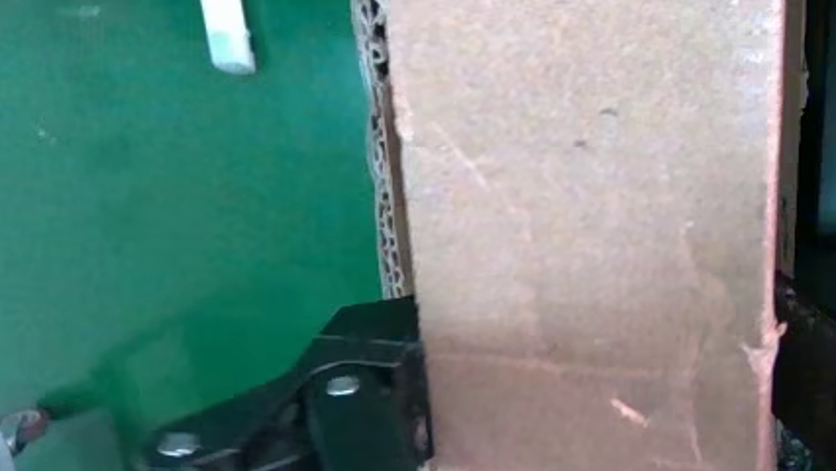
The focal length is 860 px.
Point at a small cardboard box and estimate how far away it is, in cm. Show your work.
Pixel: (583, 161)
Edges: (407, 211), (776, 211)
Span in pixels = 776 - 407 = 369 px
Physical span: about 5.5 cm
Distance = focal length * physical span / span in pixels = 860 * 5.5 / 369 = 12.8 cm
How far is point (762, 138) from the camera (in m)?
0.12
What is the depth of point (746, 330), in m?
0.13
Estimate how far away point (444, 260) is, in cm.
13.3
